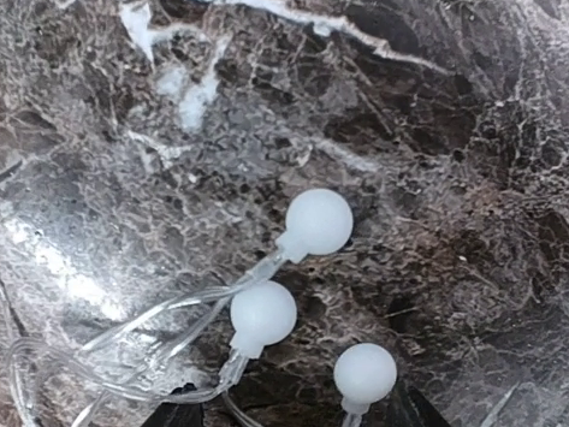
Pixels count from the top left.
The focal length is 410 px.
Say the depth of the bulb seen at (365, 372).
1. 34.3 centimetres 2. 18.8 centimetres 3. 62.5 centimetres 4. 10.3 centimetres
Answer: 4
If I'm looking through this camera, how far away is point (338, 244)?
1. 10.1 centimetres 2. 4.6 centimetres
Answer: 1
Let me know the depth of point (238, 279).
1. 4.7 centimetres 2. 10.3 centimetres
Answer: 2
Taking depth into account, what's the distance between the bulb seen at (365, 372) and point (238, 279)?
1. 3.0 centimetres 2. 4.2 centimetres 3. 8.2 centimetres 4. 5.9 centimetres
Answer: 2
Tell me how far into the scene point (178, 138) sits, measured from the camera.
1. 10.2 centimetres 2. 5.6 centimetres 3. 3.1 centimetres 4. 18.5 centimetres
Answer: 1
